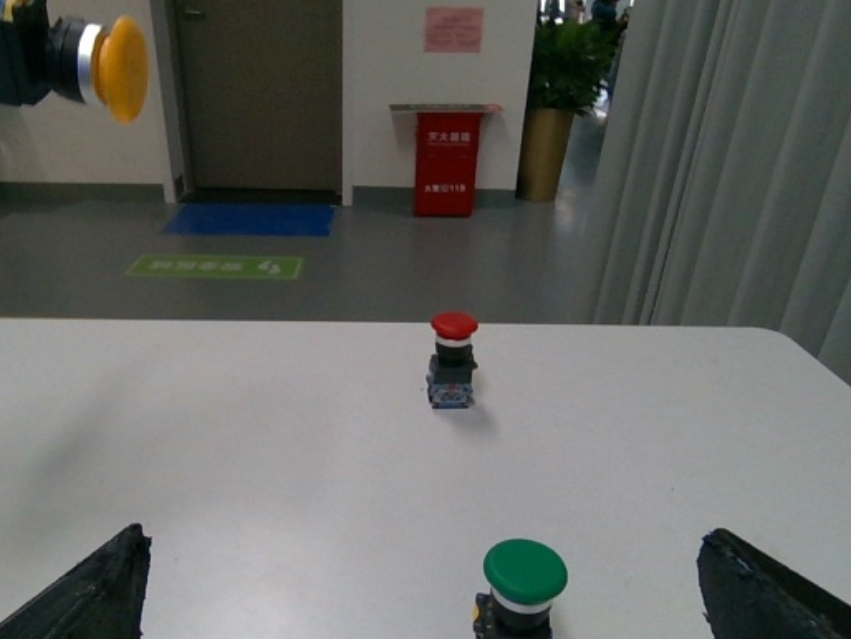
Would the red button seen at <454, 360> take up less of the picture if it were relocated to the green-capped button seen at <522, 611>'s position? -> No
Suppose the red button seen at <454, 360> was the goal and the gripper had been traveling to the left as the camera sees it. Has it stopped short or overshot? -> Overshot
If the green-capped button seen at <522, 611> were moved to exactly where the red button seen at <454, 360> is, would it look smaller in the photo? -> Yes
